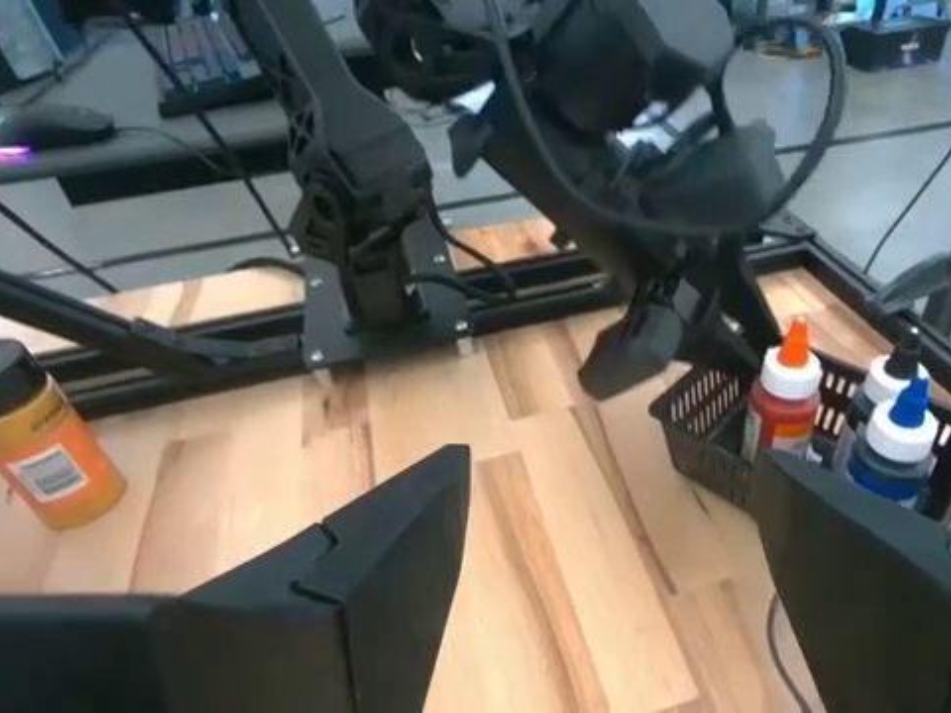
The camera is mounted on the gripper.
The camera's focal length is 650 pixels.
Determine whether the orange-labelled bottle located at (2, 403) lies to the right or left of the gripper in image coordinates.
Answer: left
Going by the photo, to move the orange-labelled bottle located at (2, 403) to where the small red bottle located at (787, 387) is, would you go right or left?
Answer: right
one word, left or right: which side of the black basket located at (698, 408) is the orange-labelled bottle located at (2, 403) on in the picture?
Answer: left
